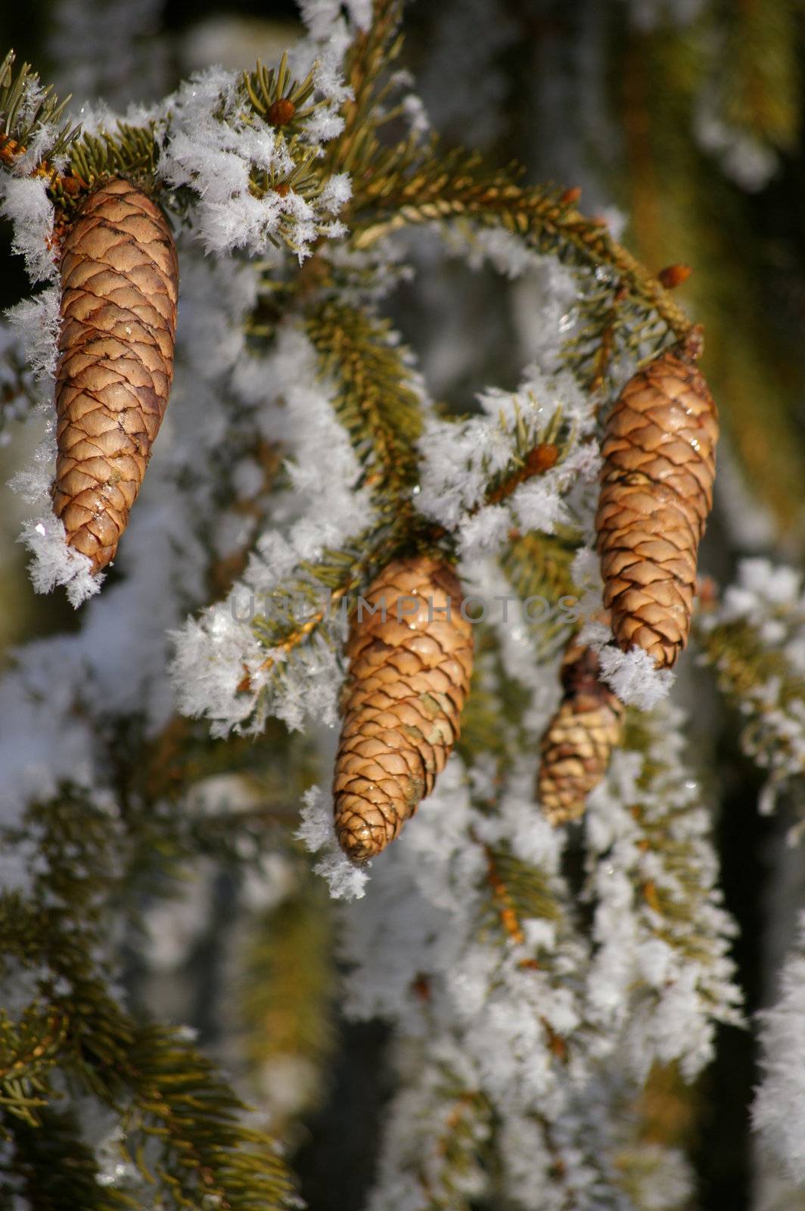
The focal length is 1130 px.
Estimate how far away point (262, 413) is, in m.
0.463
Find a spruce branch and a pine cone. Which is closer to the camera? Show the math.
Spruce branch: pixel (514, 216), depth ≈ 39.9 cm
Pine cone: pixel (112, 361), depth ≈ 32.0 cm
Depths: 32.0 < 39.9
Answer: pine cone
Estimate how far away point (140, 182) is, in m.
0.346
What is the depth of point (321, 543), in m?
0.391
